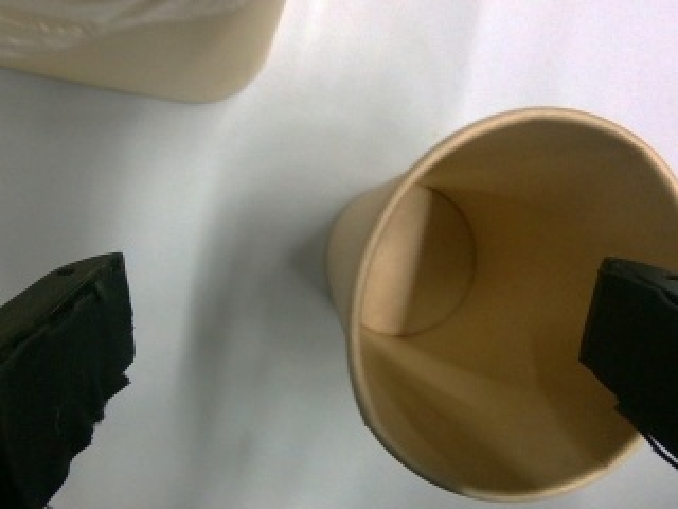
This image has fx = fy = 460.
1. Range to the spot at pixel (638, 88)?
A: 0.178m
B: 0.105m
A
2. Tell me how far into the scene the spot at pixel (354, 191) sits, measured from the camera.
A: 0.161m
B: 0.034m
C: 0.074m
A
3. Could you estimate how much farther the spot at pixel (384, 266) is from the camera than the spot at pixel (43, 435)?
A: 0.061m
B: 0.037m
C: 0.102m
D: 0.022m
C
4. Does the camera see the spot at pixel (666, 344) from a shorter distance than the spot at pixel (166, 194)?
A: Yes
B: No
A
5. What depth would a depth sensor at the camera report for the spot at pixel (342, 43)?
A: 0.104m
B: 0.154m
B
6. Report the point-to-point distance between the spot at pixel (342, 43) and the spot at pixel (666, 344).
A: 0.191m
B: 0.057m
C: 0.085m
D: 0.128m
D
